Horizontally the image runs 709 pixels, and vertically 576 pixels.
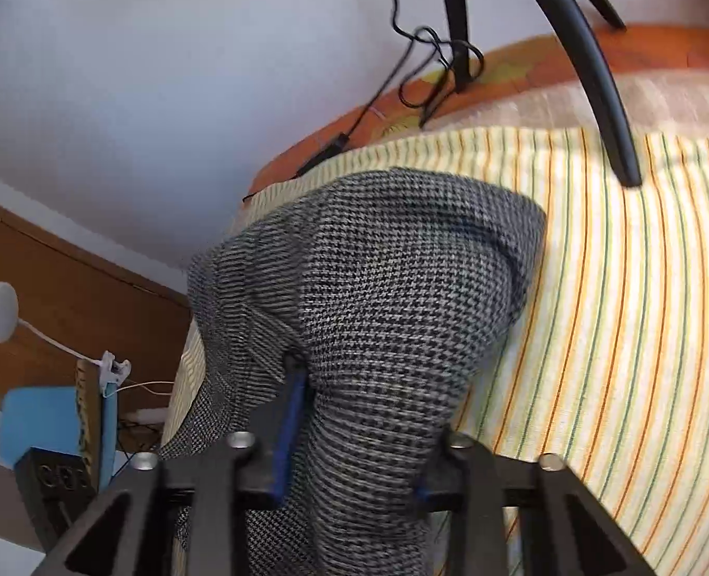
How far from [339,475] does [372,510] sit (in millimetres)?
15

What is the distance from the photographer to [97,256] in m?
1.182

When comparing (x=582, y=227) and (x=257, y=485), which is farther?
(x=582, y=227)

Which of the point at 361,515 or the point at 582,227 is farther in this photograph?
the point at 582,227

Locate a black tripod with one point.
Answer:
(597, 76)

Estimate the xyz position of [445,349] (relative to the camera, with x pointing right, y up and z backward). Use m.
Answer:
(0.025, -0.017, -0.085)

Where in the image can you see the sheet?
(628, 307)

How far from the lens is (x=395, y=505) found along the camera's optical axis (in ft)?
0.252

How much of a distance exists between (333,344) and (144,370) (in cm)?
155.4

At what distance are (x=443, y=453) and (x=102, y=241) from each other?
1693 mm

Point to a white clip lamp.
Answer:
[2,311]

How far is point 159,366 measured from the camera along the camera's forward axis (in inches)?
51.94

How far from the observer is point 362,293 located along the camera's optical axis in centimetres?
10.0

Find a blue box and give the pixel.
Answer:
(48, 427)

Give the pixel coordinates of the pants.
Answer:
(394, 291)

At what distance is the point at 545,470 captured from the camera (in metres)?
0.062

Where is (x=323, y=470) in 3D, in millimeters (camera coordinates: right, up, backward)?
(-9, -57, -89)

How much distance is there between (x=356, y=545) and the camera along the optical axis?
0.249ft

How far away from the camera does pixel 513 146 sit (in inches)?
5.65

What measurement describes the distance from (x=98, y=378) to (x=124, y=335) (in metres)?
0.856

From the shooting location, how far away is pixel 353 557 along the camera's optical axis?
0.243ft

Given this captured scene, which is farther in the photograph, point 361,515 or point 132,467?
point 361,515
